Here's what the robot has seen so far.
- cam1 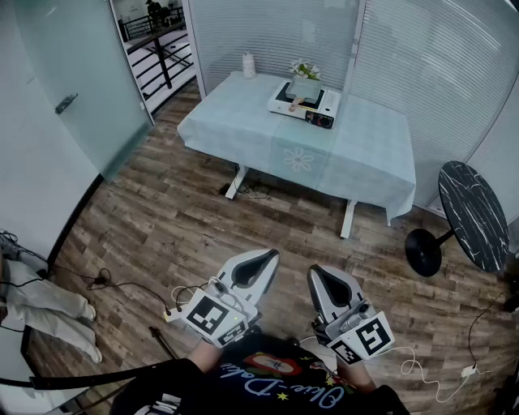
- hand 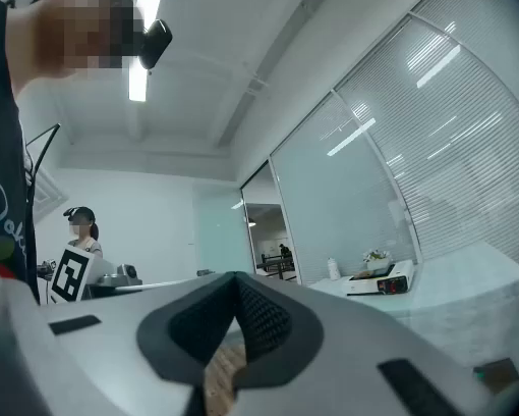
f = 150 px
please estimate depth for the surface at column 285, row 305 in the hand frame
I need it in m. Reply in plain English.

The range from the camera to the surface at column 285, row 305 in the hand frame is 0.08 metres.

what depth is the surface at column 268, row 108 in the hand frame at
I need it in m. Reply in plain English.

In camera coordinates, the surface at column 268, row 108 in the hand frame has a depth of 2.04 metres.

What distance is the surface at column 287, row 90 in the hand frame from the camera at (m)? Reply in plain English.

The surface at column 287, row 90 in the hand frame appears at a camera distance of 1.70 metres.

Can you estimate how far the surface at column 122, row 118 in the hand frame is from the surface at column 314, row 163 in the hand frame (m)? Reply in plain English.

The segment joining the surface at column 314, row 163 in the hand frame and the surface at column 122, row 118 in the hand frame has a length of 3.09 metres.

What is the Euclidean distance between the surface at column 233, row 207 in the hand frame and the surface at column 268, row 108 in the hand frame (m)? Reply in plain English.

Going straight from the surface at column 233, row 207 in the hand frame to the surface at column 268, row 108 in the hand frame covers 1.68 metres.

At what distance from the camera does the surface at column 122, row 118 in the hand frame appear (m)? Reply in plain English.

The z-distance from the camera to the surface at column 122, row 118 in the hand frame is 1.74 metres.

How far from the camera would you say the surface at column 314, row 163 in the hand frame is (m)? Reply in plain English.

The surface at column 314, row 163 in the hand frame sits 1.48 metres from the camera.

